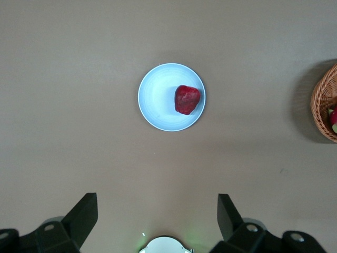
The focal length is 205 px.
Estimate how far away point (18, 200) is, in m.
0.724
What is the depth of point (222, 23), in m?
0.578
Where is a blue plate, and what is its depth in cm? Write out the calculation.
Pixel: (158, 98)
Edge pixels: (137, 97), (205, 97)
Apparent size = 205 − 137 = 68 px
Actual size ≈ 20.3 cm
Distance from the camera = focal length × actual size / apparent size = 205 × 20.3 / 68 = 61.2 cm
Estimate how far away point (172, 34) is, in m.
0.590
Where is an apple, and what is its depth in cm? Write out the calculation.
Pixel: (187, 99)
Edge pixels: (183, 114), (190, 86)
Apparent size = √((190 − 183)² + (114 − 86)²) = 29 px
Actual size ≈ 8.0 cm
Distance from the camera = focal length × actual size / apparent size = 205 × 8.0 / 29 = 56.6 cm
